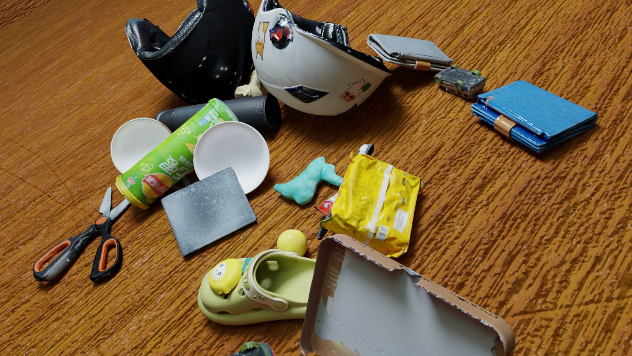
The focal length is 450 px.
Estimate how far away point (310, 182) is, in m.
0.666
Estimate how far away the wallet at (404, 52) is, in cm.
80.7
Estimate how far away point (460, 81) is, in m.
0.728
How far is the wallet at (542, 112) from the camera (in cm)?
64.2
